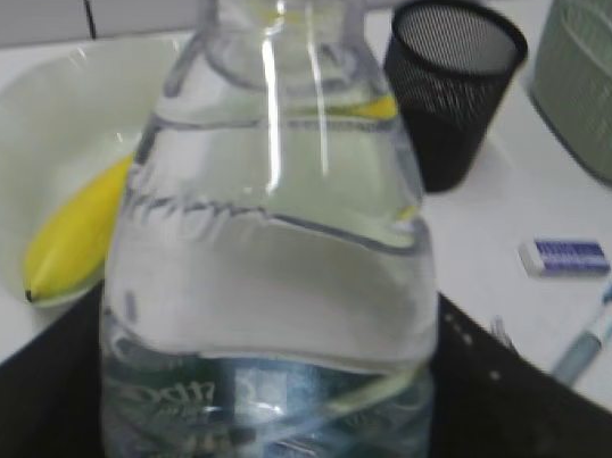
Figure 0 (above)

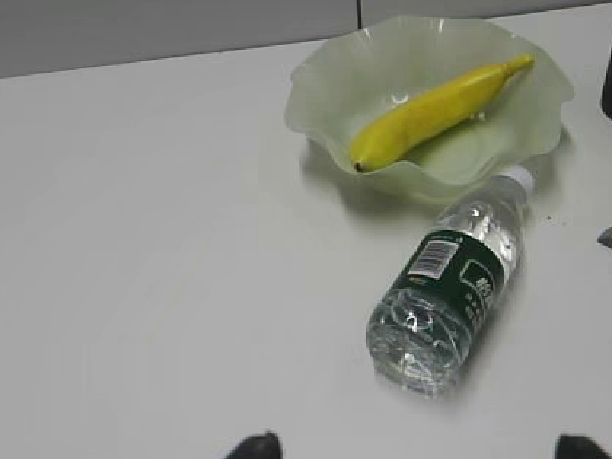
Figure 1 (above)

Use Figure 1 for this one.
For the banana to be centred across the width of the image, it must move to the left.
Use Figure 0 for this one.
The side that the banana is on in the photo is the left.
